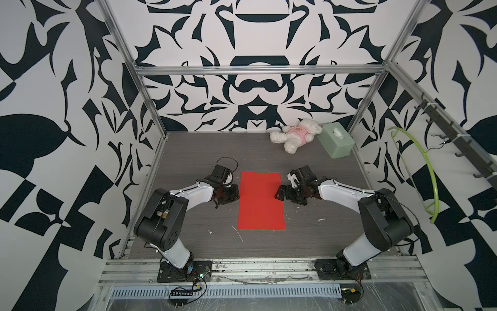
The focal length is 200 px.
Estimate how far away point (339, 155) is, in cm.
110.1
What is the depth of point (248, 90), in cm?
104.5
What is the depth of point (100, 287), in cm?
72.5
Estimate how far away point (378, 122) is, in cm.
100.4
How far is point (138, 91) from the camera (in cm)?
100.1
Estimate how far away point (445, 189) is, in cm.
66.5
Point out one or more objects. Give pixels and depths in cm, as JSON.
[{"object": "black hook rail", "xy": [442, 124], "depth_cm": 65.5}, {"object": "small black connector box", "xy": [349, 294], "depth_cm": 73.0}, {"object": "white slotted cable duct", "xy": [233, 291], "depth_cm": 71.7}, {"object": "aluminium frame crossbar", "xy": [374, 69], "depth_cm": 94.5}]
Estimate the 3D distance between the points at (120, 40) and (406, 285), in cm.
147.9
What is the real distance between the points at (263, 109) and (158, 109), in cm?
60.7
